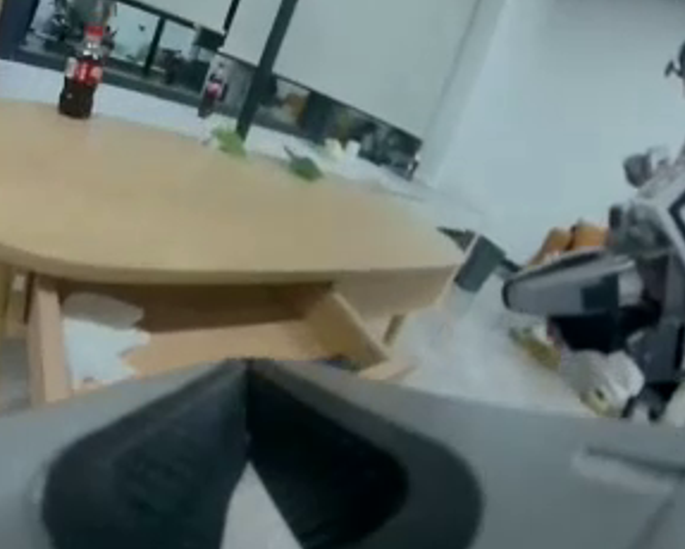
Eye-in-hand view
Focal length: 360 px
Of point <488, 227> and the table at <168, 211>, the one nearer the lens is the table at <168, 211>.
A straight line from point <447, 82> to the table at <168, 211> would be two hundred forty-eight centimetres long.
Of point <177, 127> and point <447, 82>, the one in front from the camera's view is point <177, 127>.
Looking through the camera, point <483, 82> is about two hundred twenty-five centimetres away.
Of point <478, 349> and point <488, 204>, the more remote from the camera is point <488, 204>.
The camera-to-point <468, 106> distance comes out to two hundred twenty-seven centimetres.
